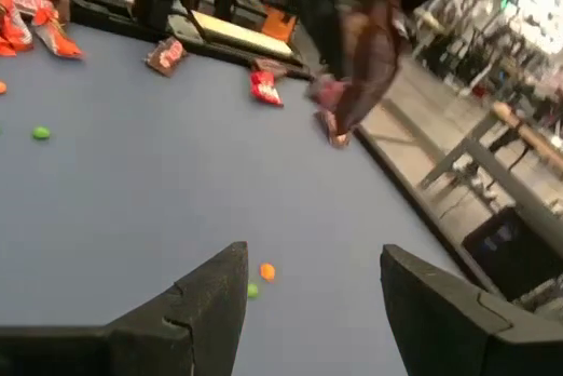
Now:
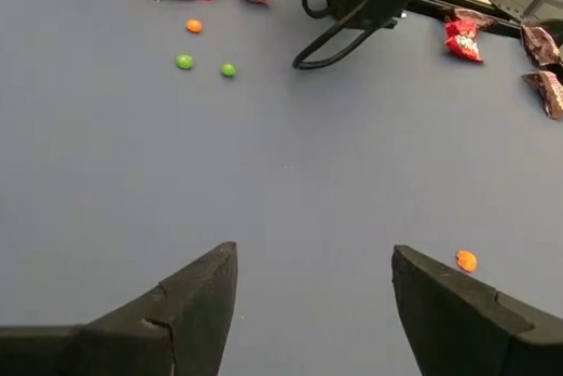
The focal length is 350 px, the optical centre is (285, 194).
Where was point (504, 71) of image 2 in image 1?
[300, 111]
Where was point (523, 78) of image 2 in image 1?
[315, 115]
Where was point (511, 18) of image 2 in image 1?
[303, 65]
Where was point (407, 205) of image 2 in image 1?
[221, 235]
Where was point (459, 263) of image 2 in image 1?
[262, 274]
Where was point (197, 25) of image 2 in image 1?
[0, 86]
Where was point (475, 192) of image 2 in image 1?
[275, 215]
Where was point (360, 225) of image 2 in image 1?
[181, 258]
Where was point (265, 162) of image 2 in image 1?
[89, 218]
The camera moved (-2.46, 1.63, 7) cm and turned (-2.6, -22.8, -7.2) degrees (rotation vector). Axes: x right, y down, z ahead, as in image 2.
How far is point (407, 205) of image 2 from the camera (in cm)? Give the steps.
In image 1: (221, 235)
Lens distortion: small
With the camera's turn undone = (221, 235) rotated by (2.6, 22.8, 7.2) degrees = (358, 219)
Parallax in x = 358 - 407 = -49 px
Pixels from centre = 358 - 285 = 73 px
Depth = (focal length * move right - pixels from centre * move ahead) / parallax = (350 * (-2.46) - 73 * 7) / (-49) = (-861 - 511) / (-49) = -1372 / (-49) = 28.0 cm
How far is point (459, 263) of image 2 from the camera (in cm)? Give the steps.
In image 1: (262, 274)
Lens distortion: small
With the camera's turn undone = (262, 274) rotated by (2.6, 22.8, 7.2) degrees = (395, 266)
Parallax in x = 395 - 459 = -64 px
Pixels from centre = 395 - 285 = 110 px
Depth = (focal length * move right - pixels from centre * move ahead) / parallax = (350 * (-2.46) - 110 * 7) / (-64) = (-861 - 770) / (-64) = -1631 / (-64) = 25.5 cm
